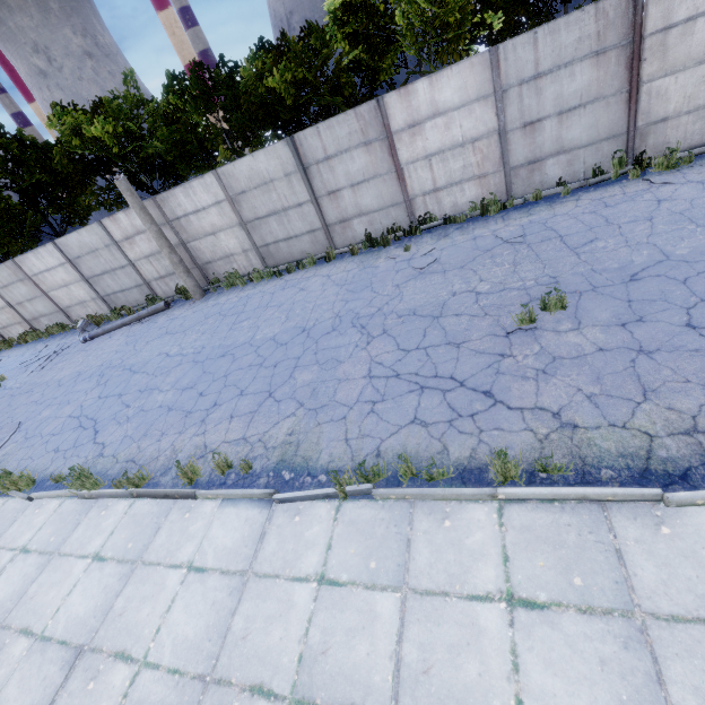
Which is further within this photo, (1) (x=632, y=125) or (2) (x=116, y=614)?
(1) (x=632, y=125)

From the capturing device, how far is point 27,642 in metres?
4.91

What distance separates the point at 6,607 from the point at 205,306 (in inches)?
375

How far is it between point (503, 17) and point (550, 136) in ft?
16.0

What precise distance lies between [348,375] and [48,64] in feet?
356

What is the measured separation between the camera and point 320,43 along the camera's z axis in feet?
39.5

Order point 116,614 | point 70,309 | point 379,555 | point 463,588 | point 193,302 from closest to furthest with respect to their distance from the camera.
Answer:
point 463,588 < point 379,555 < point 116,614 < point 193,302 < point 70,309

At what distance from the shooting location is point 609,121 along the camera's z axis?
9039 mm

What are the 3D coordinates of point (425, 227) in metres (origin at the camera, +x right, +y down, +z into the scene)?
(2.28, -3.91, 11.28)

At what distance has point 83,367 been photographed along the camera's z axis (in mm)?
12862

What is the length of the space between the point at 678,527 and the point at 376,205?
1064cm

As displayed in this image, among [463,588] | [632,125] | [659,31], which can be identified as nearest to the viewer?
[463,588]

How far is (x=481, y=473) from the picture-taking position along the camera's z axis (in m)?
4.44

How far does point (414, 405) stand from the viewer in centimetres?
573

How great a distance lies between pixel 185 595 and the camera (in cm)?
460

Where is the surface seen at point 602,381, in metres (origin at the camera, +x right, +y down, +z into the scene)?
(3.34, 0.38, 4.84)

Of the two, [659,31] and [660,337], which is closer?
[660,337]

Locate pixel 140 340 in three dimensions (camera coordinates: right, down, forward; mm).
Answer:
(-7564, -433, 12903)

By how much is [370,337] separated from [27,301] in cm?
1979

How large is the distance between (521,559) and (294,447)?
140 inches

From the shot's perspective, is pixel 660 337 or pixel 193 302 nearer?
pixel 660 337

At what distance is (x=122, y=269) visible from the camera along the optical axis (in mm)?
15505

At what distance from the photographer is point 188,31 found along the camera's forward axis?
77.7m
